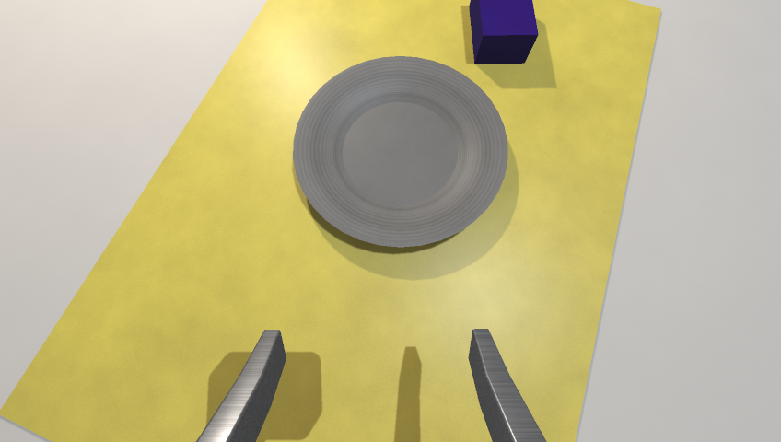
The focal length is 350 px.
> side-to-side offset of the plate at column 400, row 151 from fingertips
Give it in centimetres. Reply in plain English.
Roughly 1.2 cm right.
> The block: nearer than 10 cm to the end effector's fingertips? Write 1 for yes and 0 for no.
0
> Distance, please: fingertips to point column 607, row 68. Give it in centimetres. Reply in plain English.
Point column 607, row 68 is 27.3 cm away.
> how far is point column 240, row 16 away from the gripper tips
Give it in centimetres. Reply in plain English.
roughly 29.3 cm
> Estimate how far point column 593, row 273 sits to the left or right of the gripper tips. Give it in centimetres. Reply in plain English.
Something like 13.3 cm right.
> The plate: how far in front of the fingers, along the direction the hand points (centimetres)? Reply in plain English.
Looks like 14.1 cm.
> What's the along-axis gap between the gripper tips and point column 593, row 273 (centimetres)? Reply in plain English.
8.2 cm along the approach axis.
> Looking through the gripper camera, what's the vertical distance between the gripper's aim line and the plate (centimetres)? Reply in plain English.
I'd say 3.3 cm up.
